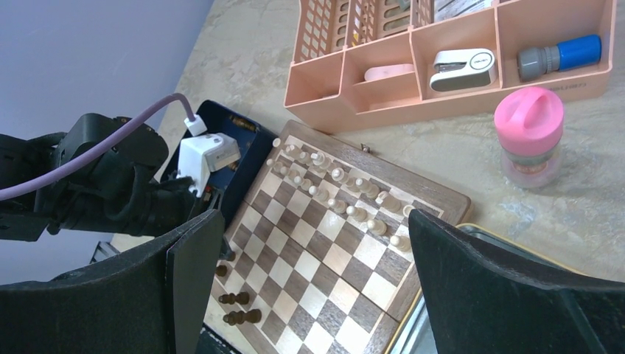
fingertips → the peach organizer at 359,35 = 380 millimetres
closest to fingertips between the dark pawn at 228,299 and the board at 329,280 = The board
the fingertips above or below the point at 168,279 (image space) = Above
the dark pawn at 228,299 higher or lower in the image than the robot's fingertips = Lower
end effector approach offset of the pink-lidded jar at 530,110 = 87 millimetres
